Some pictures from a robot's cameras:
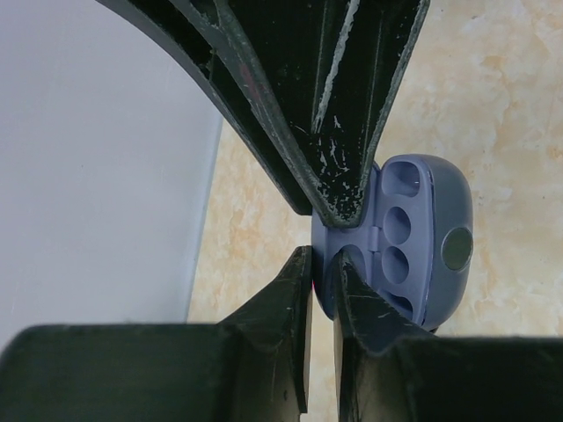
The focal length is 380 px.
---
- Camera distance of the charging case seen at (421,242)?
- roughly 124 millimeters
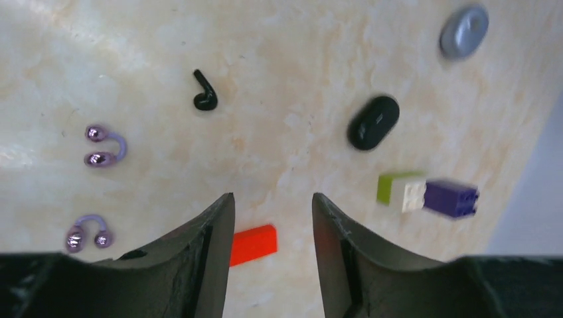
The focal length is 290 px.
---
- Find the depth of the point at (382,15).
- roughly 290 millimeters
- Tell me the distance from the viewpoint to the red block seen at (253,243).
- roughly 263 millimeters
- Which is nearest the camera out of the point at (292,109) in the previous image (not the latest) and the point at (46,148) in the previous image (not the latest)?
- the point at (292,109) in the previous image (not the latest)
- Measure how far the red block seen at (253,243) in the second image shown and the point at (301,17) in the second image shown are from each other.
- roughly 208 millimeters
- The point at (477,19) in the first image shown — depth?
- roughly 377 millimeters
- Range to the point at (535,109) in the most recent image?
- roughly 448 millimeters
